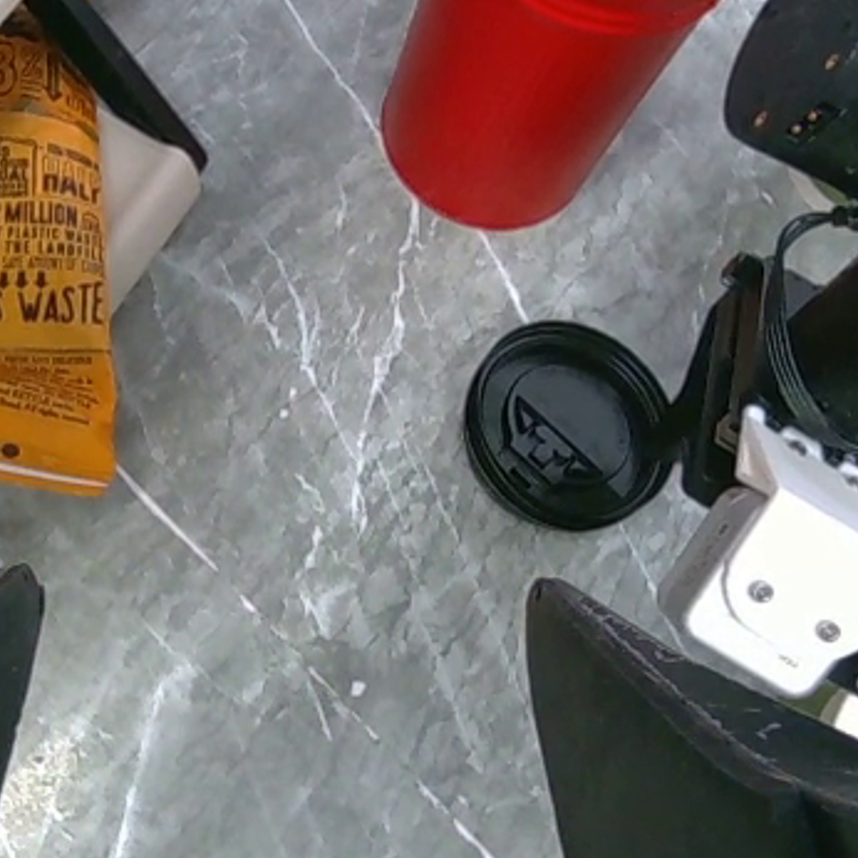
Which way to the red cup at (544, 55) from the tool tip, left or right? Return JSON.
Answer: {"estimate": "right"}
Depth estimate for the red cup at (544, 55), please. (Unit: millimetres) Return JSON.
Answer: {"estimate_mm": 357}
